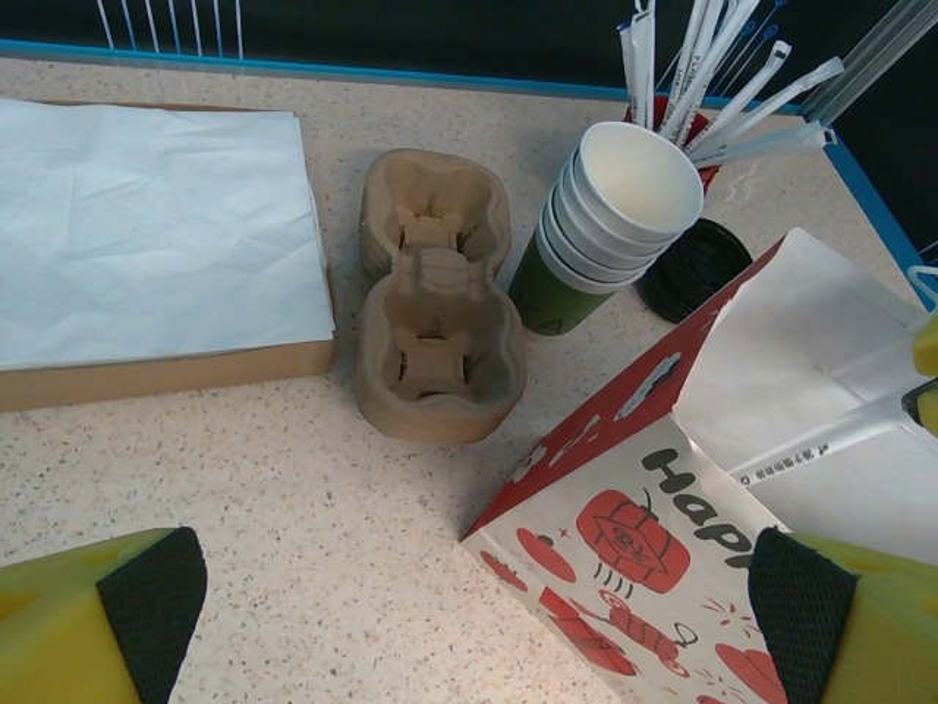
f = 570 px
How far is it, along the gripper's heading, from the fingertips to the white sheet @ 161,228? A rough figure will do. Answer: Approximately 30 cm
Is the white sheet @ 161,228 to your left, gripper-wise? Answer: Yes
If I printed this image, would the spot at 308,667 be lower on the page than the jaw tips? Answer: Yes
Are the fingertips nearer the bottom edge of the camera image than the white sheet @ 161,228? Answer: Yes
